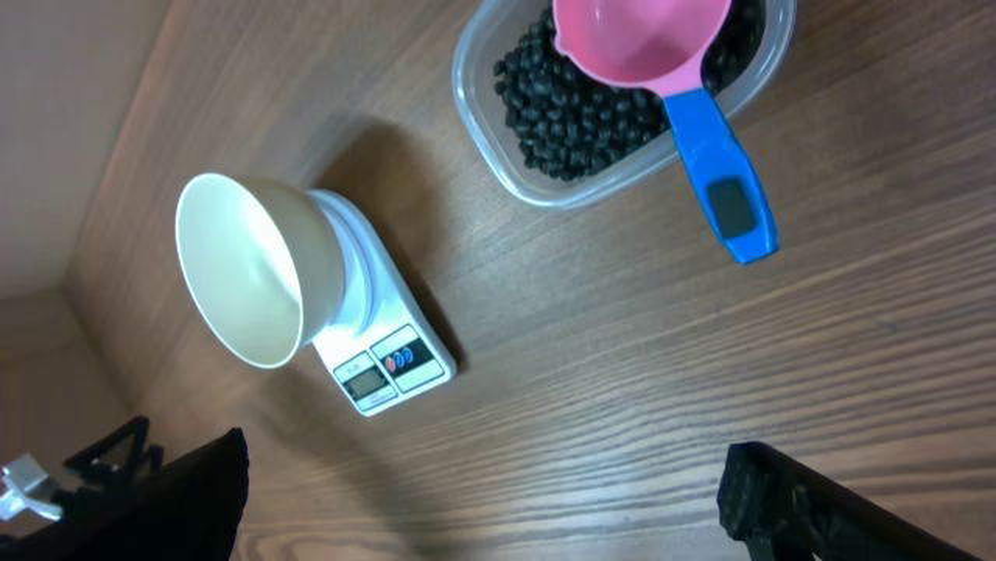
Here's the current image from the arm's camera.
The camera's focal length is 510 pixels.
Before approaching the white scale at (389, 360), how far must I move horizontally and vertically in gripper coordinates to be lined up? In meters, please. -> To line the gripper up with the white scale at (389, 360) in its own frame, it should move 0.098 meters to the left and 0.192 meters down.
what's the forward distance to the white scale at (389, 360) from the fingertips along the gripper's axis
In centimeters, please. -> The white scale at (389, 360) is 32.4 centimeters ahead.
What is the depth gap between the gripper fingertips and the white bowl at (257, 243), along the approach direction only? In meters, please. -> About 0.365 meters along the axis.
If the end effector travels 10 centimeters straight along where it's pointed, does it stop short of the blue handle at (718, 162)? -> yes
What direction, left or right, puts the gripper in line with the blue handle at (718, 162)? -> Right, judging by the image.
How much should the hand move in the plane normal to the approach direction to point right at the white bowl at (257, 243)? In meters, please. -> The sideways and vertical offset from the gripper's axis to the white bowl at (257, 243) is 0.221 meters to the left and 0.093 meters down.
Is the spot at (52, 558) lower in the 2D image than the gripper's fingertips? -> Yes.
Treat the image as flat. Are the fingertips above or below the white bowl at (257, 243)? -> In the image, the fingertips are below the white bowl at (257, 243).
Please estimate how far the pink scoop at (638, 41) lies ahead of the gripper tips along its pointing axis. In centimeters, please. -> 19.3 centimeters.
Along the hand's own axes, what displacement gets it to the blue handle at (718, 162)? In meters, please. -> The gripper should go 0.097 meters to the right, 0.026 meters up and 0.150 meters forward.
